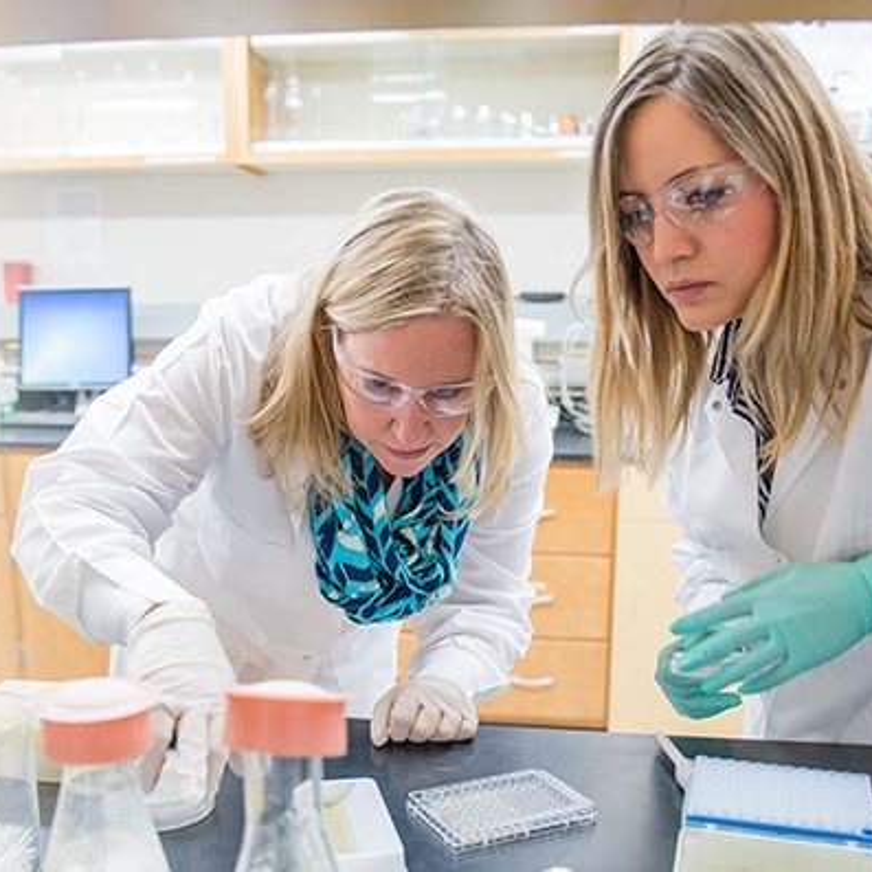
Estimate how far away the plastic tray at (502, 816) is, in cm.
80.2
